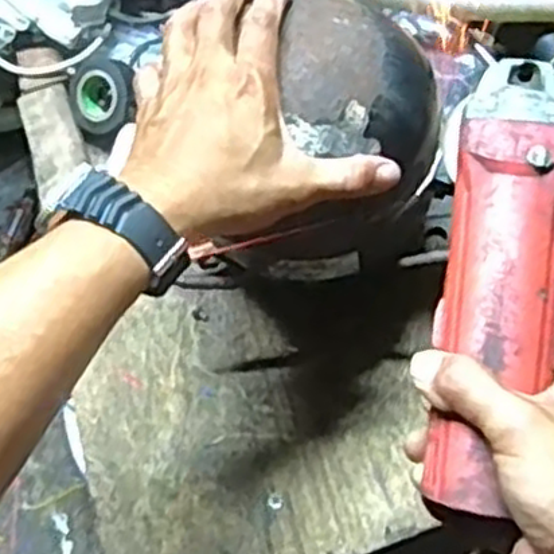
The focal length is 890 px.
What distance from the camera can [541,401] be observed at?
0.41 meters

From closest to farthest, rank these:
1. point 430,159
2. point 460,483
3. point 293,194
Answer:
point 460,483 < point 293,194 < point 430,159

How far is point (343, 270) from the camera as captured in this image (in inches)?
22.77

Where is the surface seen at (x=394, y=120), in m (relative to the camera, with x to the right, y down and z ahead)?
(0.068, -0.091, 0.509)

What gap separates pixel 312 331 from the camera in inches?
25.39

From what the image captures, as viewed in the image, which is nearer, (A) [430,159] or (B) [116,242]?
(B) [116,242]

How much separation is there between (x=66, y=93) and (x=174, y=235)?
348 mm

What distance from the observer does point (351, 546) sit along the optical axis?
1.894ft

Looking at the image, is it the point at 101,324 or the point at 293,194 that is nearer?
the point at 101,324

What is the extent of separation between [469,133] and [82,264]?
0.21 m

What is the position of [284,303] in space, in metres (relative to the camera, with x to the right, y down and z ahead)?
(0.006, 0.017, 0.656)

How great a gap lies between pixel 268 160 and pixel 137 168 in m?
0.07

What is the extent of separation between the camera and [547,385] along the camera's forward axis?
42.3 centimetres

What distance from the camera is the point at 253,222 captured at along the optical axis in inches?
18.66

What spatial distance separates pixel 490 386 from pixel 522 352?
3.4cm

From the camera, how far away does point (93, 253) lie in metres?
0.42

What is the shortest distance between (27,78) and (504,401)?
53.1 centimetres

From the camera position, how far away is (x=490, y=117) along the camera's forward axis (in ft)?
1.55

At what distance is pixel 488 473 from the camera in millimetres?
401

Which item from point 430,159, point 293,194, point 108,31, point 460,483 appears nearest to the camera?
point 460,483

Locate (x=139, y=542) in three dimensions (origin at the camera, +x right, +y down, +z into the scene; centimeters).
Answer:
(-8.4, 16.1, 59.5)

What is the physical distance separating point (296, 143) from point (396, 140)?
6.1 cm
